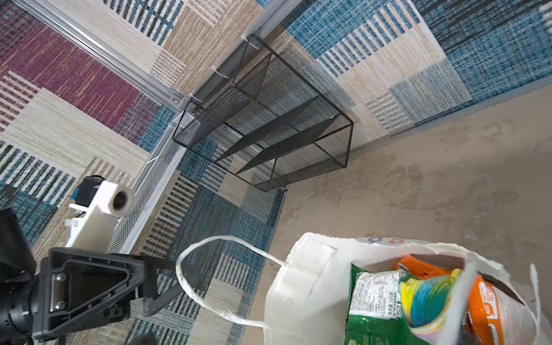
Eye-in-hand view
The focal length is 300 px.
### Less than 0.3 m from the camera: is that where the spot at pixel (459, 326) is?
yes

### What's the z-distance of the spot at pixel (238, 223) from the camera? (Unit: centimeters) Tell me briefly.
The z-distance from the camera to the spot at pixel (238, 223) is 95.5 cm.

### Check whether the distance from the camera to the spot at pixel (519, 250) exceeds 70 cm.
no

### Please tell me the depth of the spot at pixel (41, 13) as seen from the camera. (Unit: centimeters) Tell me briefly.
The spot at pixel (41, 13) lies at roughly 76.2 cm from the camera.

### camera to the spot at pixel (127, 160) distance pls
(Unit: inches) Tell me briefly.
Looking through the camera, the spot at pixel (127, 160) is about 32.1 in away.

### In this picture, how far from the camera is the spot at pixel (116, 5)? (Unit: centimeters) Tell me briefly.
Looking through the camera, the spot at pixel (116, 5) is about 70.0 cm away.

